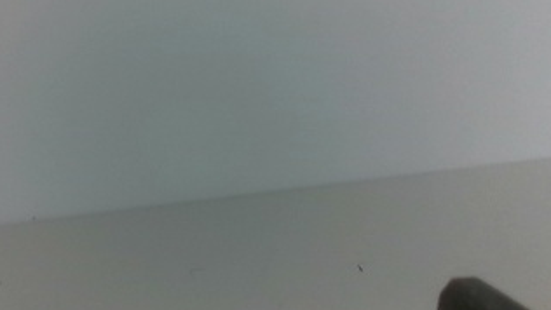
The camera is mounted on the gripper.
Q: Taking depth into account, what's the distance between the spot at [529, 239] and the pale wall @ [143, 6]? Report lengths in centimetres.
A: About 34.3 cm.
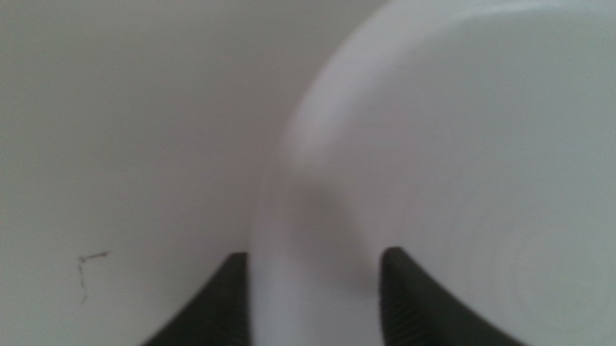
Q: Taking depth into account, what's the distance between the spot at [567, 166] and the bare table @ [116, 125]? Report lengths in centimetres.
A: About 14.9 cm.
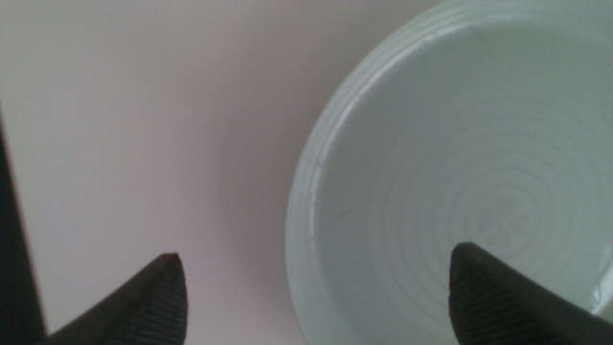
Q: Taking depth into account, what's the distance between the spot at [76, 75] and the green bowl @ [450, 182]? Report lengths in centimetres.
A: About 15.8 cm.
